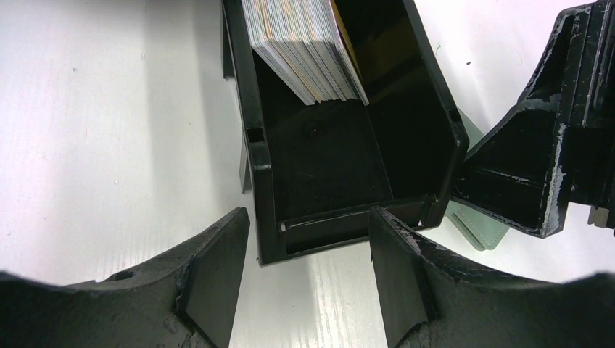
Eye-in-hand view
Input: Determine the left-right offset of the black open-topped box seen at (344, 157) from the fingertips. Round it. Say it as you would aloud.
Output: Three centimetres to the right.
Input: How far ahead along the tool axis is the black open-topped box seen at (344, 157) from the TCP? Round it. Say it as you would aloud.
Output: Eight centimetres.
